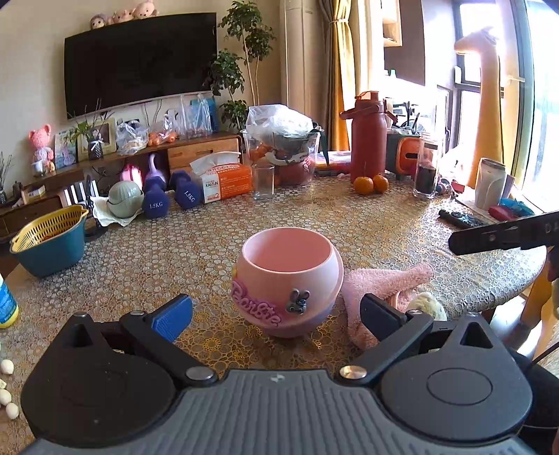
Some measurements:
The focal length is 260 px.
### Camera-to-red bottle @ (368,139) range? Roughly is fine.
0.6 m

### Give a pixel on a pink round mug, and its distance along the optical axis in meters.
(288,280), 0.2 m

